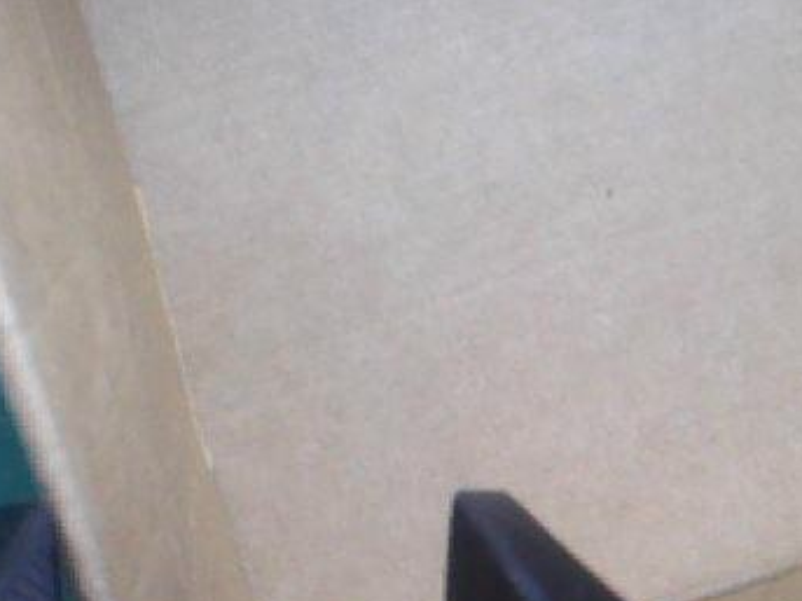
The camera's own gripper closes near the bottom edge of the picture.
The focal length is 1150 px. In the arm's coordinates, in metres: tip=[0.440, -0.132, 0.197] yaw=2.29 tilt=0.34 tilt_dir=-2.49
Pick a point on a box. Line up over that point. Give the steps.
Box: pixel (520, 12)
Going straight down, the gripper lands at: (240, 437)
Error right in the picture: about 0.051 m
Error up in the picture: about 0.075 m
Picture right, in the arm's axes = (cos(yaw), sin(yaw)) = (cos(2.29), sin(2.29)) = (-0.659, 0.752)
Picture up, in the arm's axes = (-sin(yaw), cos(yaw)) = (-0.752, -0.659)
Move = error right * picture right + error up * picture up = 0.051 * (-0.659, 0.752) + 0.075 * (-0.752, -0.659) = (-0.090, -0.011) m
Goal = tip + move = (0.440, -0.132) + (-0.090, -0.011) = (0.350, -0.143) m
Distance to move = sqrt((-0.090)^2 + (-0.011)^2) = 0.091 m
Lined up before moving (within 0.02 m)? 0.091 >= 0.02, so no
